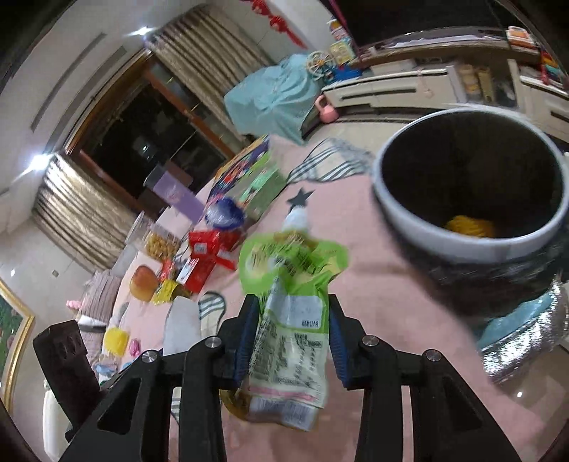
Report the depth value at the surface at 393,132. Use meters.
~1.093 meters.
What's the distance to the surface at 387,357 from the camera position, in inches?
~2.6 inches.
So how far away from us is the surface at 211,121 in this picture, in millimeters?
~2290 millimeters.
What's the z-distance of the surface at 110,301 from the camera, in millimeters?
~1606 millimeters.
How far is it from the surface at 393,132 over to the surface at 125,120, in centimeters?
~348.4 centimeters.
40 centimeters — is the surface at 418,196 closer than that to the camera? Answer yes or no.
Yes.
